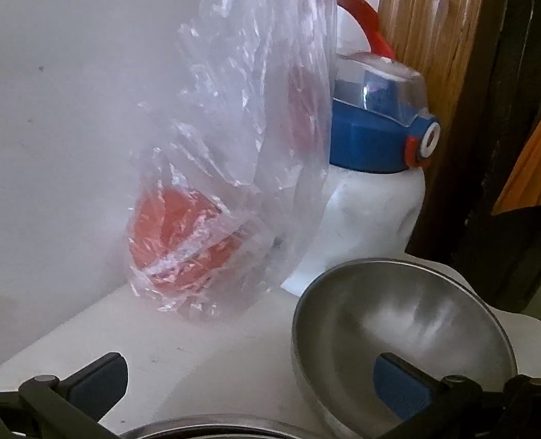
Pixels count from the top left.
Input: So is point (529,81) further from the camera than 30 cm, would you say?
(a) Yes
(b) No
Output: a
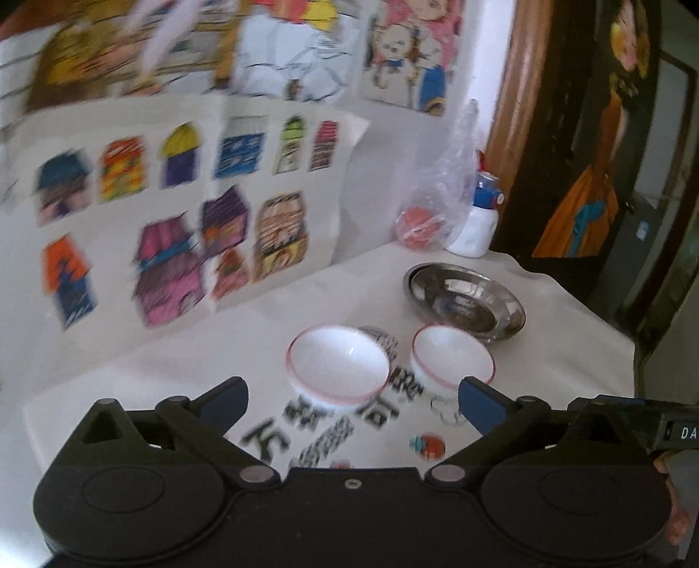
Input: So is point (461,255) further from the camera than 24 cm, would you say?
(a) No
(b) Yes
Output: b
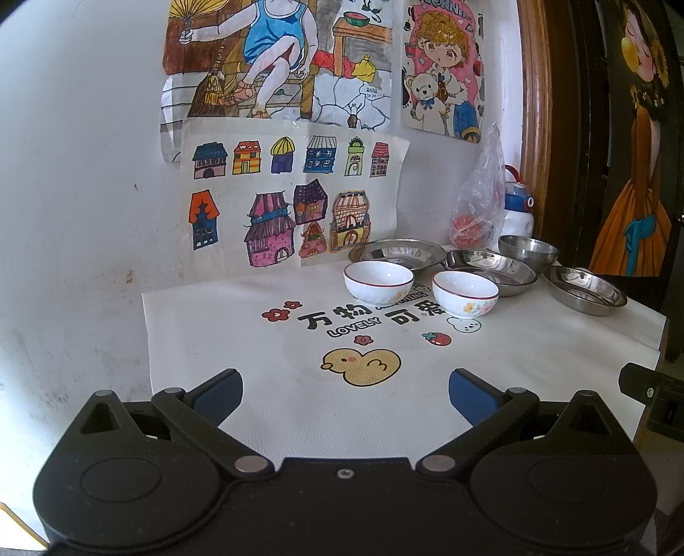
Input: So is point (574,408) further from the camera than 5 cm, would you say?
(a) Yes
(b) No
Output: a
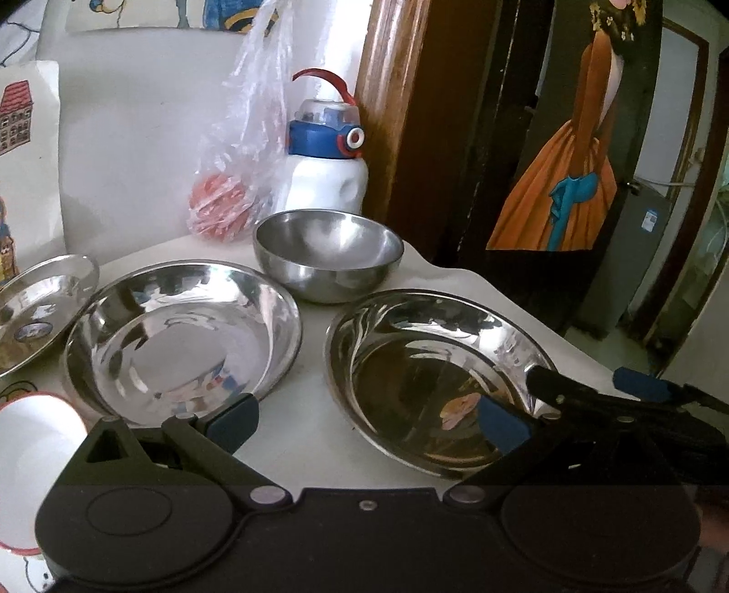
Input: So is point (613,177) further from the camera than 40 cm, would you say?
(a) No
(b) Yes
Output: b
